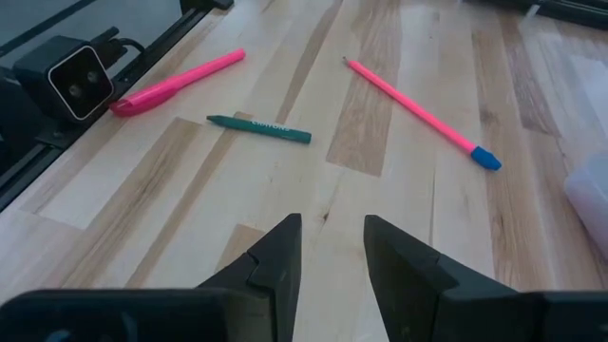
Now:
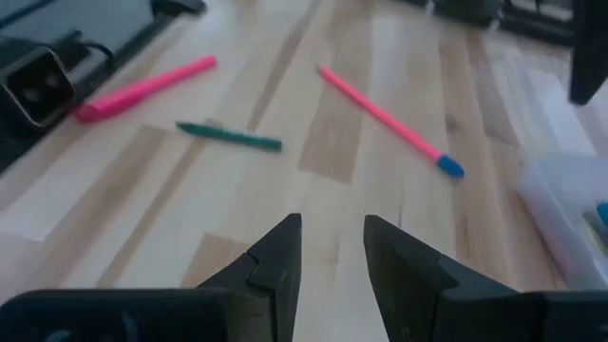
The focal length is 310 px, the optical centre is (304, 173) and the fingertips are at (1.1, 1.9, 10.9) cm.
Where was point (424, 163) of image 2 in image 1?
[457, 155]
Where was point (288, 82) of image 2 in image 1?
[316, 74]
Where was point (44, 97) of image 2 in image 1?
[84, 92]
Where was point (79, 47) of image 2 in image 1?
[116, 45]
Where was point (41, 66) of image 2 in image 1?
[81, 63]
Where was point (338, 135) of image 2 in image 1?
[367, 127]
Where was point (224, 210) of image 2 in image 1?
[254, 202]
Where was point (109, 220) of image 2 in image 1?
[145, 211]
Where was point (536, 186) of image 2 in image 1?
[581, 181]
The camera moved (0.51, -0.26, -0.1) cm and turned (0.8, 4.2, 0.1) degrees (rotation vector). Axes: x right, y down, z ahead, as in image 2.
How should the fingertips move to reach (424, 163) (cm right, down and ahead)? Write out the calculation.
Match in image 1: (457, 155)
Lens distortion: small
With the camera's turn undone = (457, 155) rotated by (-0.8, -4.2, -0.1) degrees = (430, 160)
Parallax in x = 430 - 424 = 6 px, too small to triangulate
Depth ≈ 28.2 cm
Right of the camera = (x - centre x) · depth / focal length = (424 - 304) · 28.2 / 310 = 10.9 cm
Down from the camera = (y - centre y) · depth / focal length = (163 - 173) · 28.2 / 310 = -0.9 cm
From the fingertips = (right, down, depth) - fingertips = (10.9, -0.9, 28.2) - (1.1, 1.9, 10.9) = (9.8, -2.8, 17.3) cm
Is that point where the fingertips would close? no
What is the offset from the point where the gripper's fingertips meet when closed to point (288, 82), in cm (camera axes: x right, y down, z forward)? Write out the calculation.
Match in image 1: (316, 74)
Lens distortion: small
With the camera's turn undone = (316, 74) rotated by (-0.8, -4.2, -0.1) degrees = (293, 79)
Parallax in x = 293 - 288 = 5 px, too small to triangulate
Depth ≈ 31.9 cm
Right of the camera = (x - centre x) · depth / focal length = (288 - 304) · 31.9 / 310 = -1.6 cm
Down from the camera = (y - centre y) · depth / focal length = (82 - 173) · 31.9 / 310 = -9.4 cm
From the fingertips = (right, down, depth) - fingertips = (-1.6, -9.4, 31.9) - (1.1, 1.9, 10.9) = (-2.7, -11.3, 21.0) cm
Is that point where the fingertips would close? no
